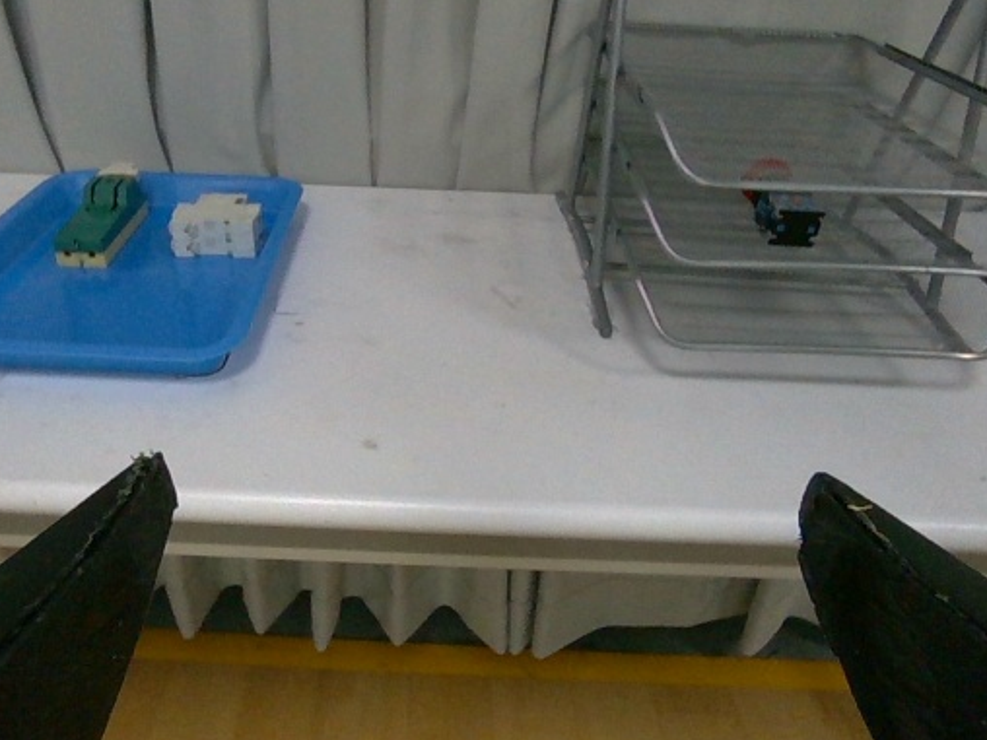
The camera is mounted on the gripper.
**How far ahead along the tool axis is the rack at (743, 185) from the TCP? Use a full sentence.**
The along-axis distance from the fingertips to the rack at (743, 185) works out to 36.5 centimeters.

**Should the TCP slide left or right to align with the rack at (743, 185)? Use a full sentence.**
Measured against the claw, the rack at (743, 185) lies right.

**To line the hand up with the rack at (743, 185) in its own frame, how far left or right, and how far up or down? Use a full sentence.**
The in-plane displacement from the gripper axis to the rack at (743, 185) amounts to 19.8 centimeters right and 10.4 centimeters down.

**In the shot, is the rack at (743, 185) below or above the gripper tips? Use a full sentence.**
In the shot, the rack at (743, 185) is above the gripper tips.

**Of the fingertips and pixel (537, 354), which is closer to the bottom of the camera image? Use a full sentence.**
The fingertips are closer to the bottom edge than pixel (537, 354).

